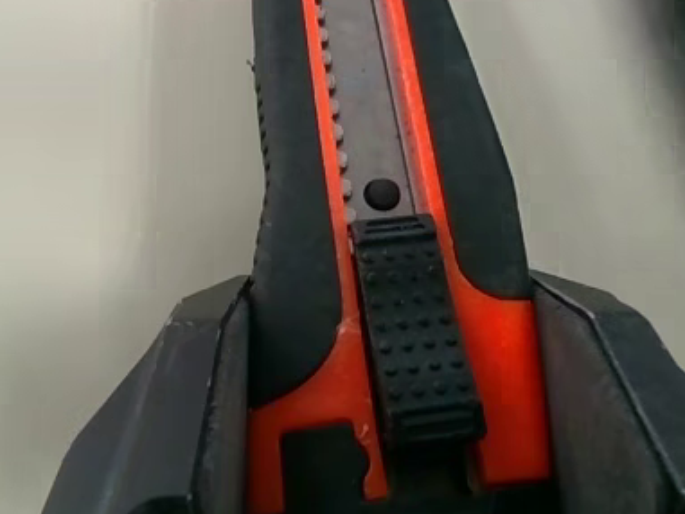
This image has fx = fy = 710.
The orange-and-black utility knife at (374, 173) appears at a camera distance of 102 mm.
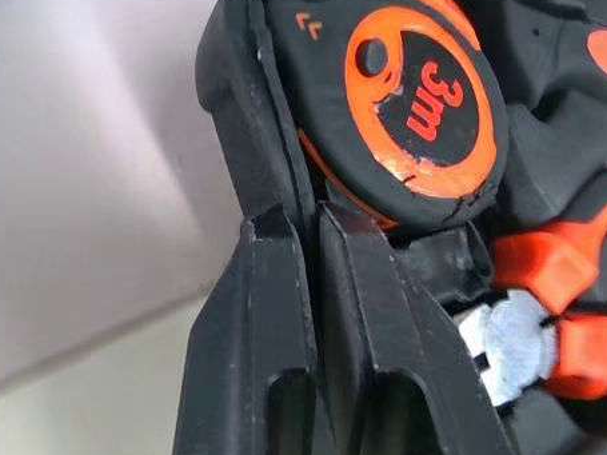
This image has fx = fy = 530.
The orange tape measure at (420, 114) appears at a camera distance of 113 mm.
